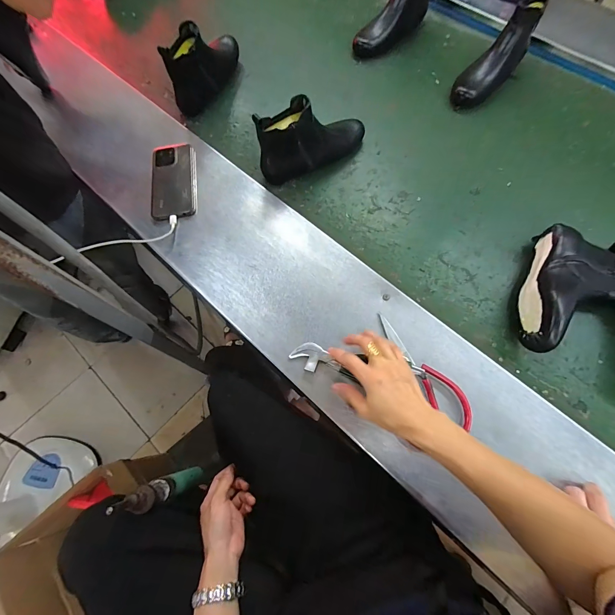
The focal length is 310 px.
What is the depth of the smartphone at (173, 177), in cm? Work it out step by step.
Edge pixels: (168, 145), (168, 219)
True size across the view ≈ 14.5 cm
Apparent size = 219 - 145 = 74 px
Depth = focal length × true size / apparent size = 310 × 14.5 / 74 = 60.7 cm
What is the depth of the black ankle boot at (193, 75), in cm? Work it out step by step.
Edge pixels: (175, 102), (237, 41)
True size across the view ≈ 19.3 cm
Apparent size = √((237 - 175)² + (102 - 41)²) = 87 px
Depth = focal length × true size / apparent size = 310 × 19.3 / 87 = 68.8 cm
